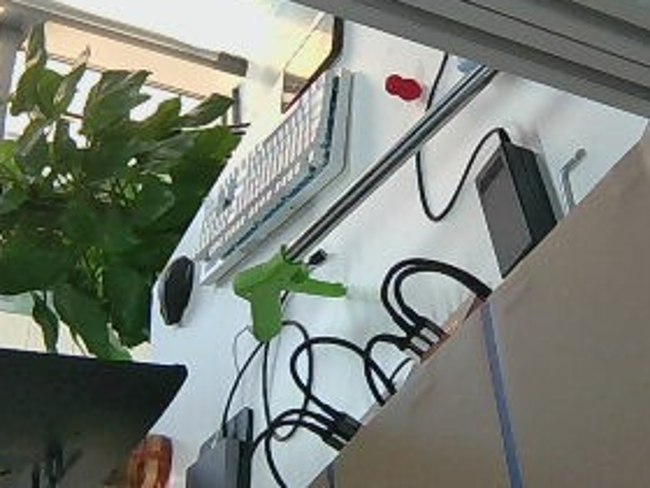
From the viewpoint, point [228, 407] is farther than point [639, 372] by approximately 0.78 m.
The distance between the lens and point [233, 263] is 1.46 m.
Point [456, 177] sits 0.93 m from the camera.
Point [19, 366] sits 1.03 m from the camera.
